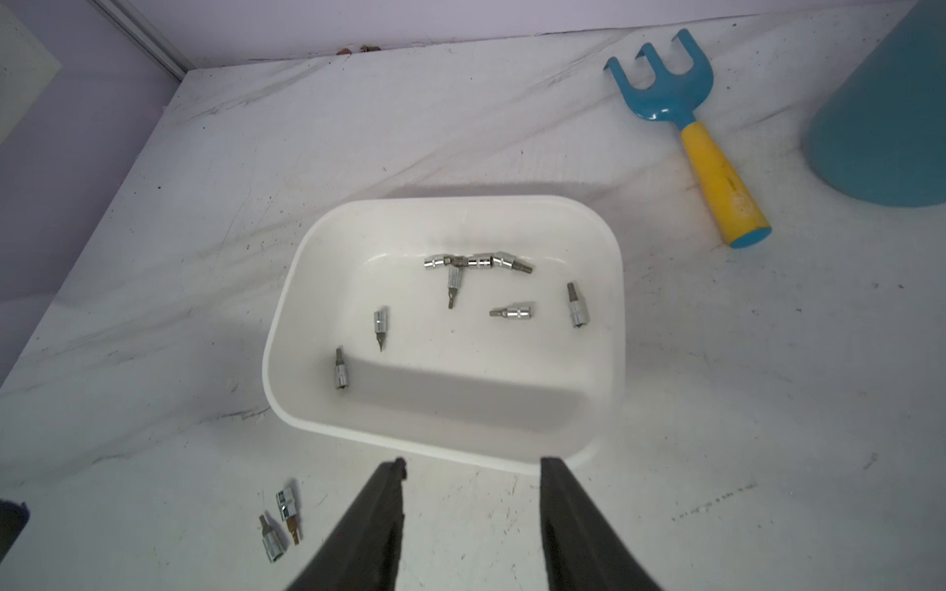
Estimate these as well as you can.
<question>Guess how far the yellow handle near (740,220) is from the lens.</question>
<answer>23.4 cm</answer>
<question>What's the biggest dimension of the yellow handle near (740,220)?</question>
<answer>10.2 cm</answer>
